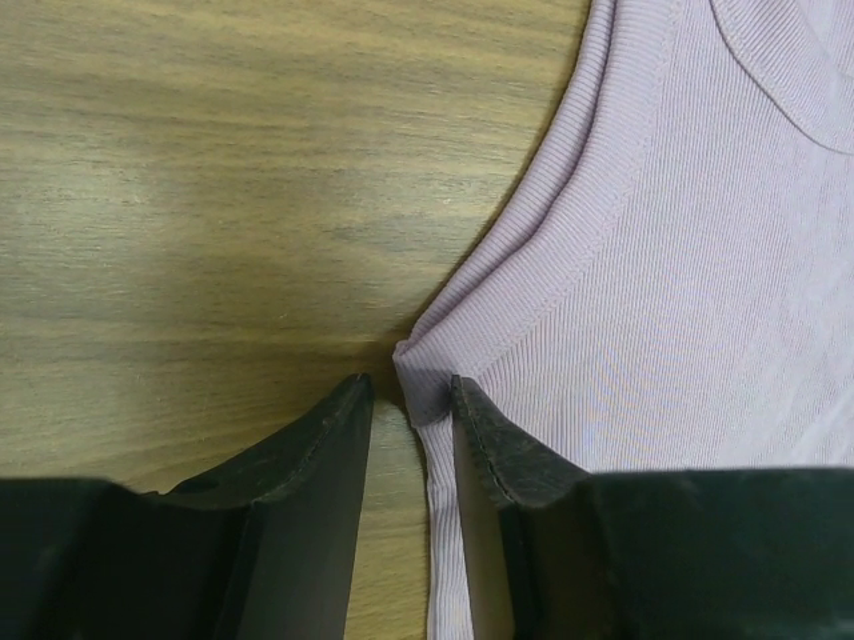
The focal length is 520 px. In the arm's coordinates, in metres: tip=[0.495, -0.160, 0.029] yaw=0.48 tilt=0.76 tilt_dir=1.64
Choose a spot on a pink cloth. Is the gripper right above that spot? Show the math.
Pink cloth: at (650, 312)
Going straight down, the gripper lands at: (409, 384)
Error right in the image ≈ 0.087 m
Error up in the image ≈ 0.014 m
Image right, in the arm's axes = (cos(yaw), sin(yaw)) = (cos(0.48), sin(0.48)) = (0.887, 0.462)
Image up, in the arm's axes = (-sin(yaw), cos(yaw)) = (-0.462, 0.887)
Move = error right × image right + error up × image up = 0.087 × (0.887, 0.462) + 0.014 × (-0.462, 0.887) = (0.071, 0.053) m
Target = tip + move = (0.495, -0.160) + (0.071, 0.053) = (0.566, -0.107) m
Length of the move = √(0.071² + 0.053²) = 0.089 m
Lined up (within 0.02 m)? 0.089 ≥ 0.02, so no
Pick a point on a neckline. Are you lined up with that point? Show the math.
Neckline: at (769, 36)
Going straight down, the gripper lands at: (409, 384)
Error right in the image ≈ 0.123 m
Error up in the image ≈ 0.104 m
Image right, in the arm's axes = (cos(yaw), sin(yaw)) = (cos(0.48), sin(0.48)) = (0.887, 0.462)
Image up, in the arm's axes = (-sin(yaw), cos(yaw)) = (-0.462, 0.887)
Move = error right × image right + error up × image up = 0.123 × (0.887, 0.462) + 0.104 × (-0.462, 0.887) = (0.061, 0.149) m
Target = tip + move = (0.495, -0.160) + (0.061, 0.149) = (0.556, -0.011) m
Length of the move = √(0.061² + 0.149²) = 0.161 m
Lined up (within 0.02 m)? 0.161 ≥ 0.02, so no
